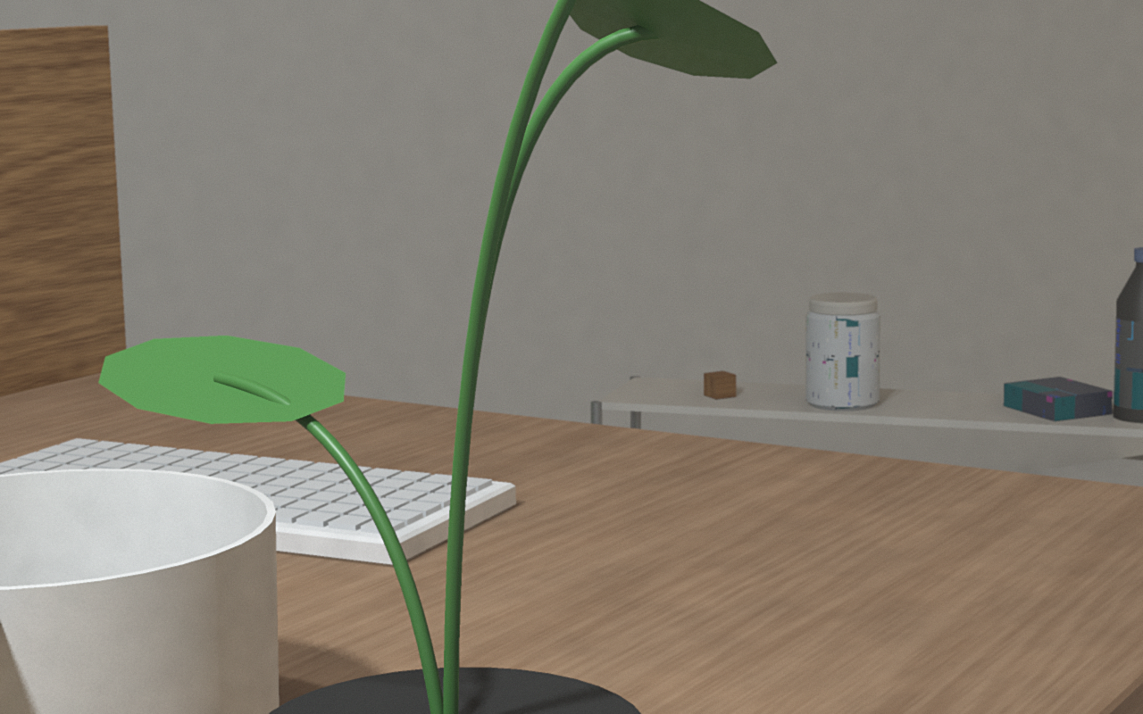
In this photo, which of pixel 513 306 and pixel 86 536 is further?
pixel 513 306

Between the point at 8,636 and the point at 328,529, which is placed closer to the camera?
the point at 8,636

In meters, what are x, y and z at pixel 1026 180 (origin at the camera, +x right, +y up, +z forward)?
(1.034, 0.401, 4.859)

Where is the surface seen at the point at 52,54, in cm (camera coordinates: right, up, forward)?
(-36.9, 21.5, 151.8)

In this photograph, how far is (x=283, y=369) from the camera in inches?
23.90

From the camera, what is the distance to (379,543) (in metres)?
1.059

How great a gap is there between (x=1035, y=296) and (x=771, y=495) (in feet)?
12.672

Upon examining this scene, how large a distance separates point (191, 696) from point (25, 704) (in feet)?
0.188

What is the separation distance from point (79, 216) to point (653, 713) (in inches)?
33.16

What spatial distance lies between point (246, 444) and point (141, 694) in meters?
0.620

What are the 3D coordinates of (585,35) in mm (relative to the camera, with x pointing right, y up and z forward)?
(28, 649, 4309)

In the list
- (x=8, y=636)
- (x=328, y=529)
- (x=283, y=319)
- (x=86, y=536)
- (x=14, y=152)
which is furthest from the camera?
(x=283, y=319)

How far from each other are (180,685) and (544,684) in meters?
0.185

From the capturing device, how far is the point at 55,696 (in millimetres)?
710

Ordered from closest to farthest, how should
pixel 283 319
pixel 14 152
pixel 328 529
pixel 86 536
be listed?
pixel 86 536 → pixel 328 529 → pixel 14 152 → pixel 283 319

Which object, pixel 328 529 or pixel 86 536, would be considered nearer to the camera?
pixel 86 536

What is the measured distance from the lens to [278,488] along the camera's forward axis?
115.3cm

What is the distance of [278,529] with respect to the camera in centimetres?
108.5

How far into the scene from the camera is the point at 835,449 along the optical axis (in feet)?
15.551

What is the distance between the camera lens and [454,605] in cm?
55.3

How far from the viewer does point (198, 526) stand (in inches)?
33.58

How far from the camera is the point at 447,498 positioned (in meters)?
1.125

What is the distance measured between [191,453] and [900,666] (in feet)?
1.641
